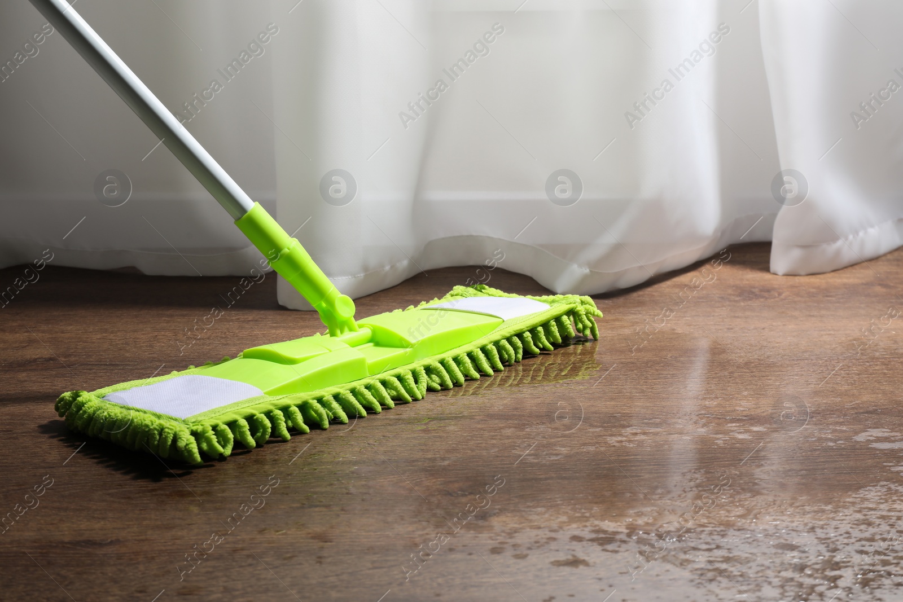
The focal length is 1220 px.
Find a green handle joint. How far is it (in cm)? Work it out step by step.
Position in the image: (299, 270)
Edges: (246, 213), (355, 331)
Apparent span = sqrt((355 - 246)**2 + (331 - 213)**2) = 161 px
True span ~ 12.5 cm
Depth = focal length * true span / apparent span = 1220 * 12.5 / 161 = 94.7 cm
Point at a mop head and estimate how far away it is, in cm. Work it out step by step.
Position in the image: (331, 374)
Edges: (73, 429), (597, 311)
Apparent span = sqrt((597 - 73)**2 + (429 - 311)**2) = 537 px
True span ~ 39.3 cm
Depth = focal length * true span / apparent span = 1220 * 39.3 / 537 = 89.3 cm
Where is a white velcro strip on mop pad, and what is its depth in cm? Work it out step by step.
Position in the image: (185, 394)
Edges: (104, 398), (261, 391)
Apparent span = sqrt((261 - 104)**2 + (398 - 391)**2) = 157 px
True span ~ 10.9 cm
Depth = focal length * true span / apparent span = 1220 * 10.9 / 157 = 84.7 cm
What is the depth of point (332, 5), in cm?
118.9
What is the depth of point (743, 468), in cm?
81.9
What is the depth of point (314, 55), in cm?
119.7
